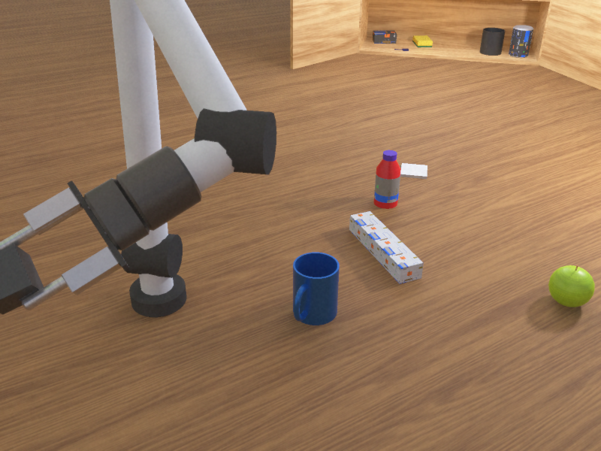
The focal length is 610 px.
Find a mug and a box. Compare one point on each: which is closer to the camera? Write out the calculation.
Mug: at (315, 290), depth ≈ 98.0 cm
Box: at (386, 247), depth ≈ 115.7 cm
Depths: 98.0 < 115.7
Closer: mug
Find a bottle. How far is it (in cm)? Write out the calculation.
Position in the image: (387, 181)
Opposite edges: (385, 208), (390, 151)
Apparent size = √((390 - 385)² + (208 - 151)²) = 57 px
Actual size ≈ 13.0 cm
Depth = focal length · actual size / apparent size = 610 · 13.0 / 57 = 139.1 cm
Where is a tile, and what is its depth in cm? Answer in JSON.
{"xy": [414, 171], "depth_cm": 151.0}
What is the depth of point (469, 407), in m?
0.868
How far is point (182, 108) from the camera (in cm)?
189.7
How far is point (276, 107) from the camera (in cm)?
190.8
